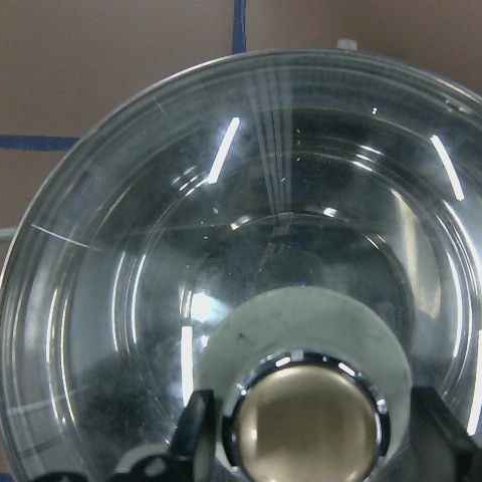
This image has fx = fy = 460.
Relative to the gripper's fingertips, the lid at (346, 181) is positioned 23mm right, 82mm up and 78mm forward.
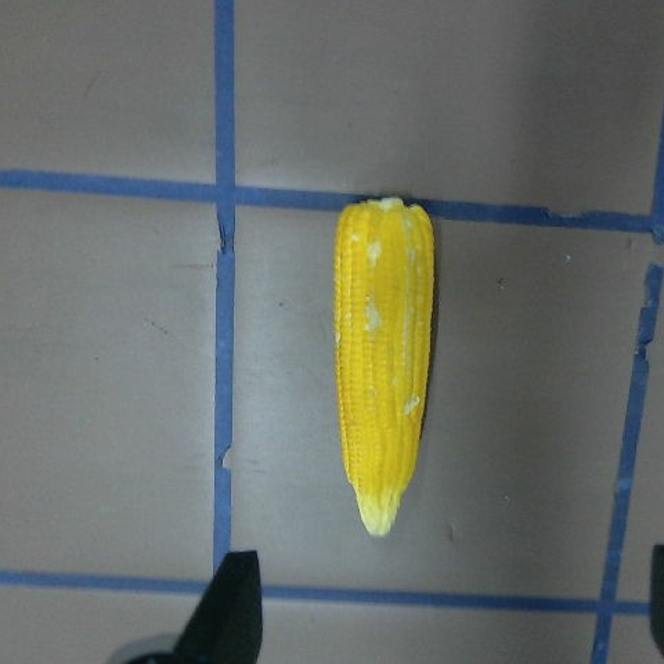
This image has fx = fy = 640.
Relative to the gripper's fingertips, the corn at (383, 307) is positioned 20mm left, 55mm up and 140mm forward.
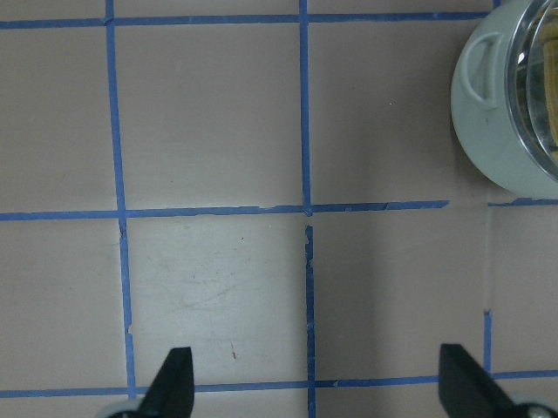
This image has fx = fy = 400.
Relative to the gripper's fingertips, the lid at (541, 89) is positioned 232mm right, 148mm up and 232mm forward.
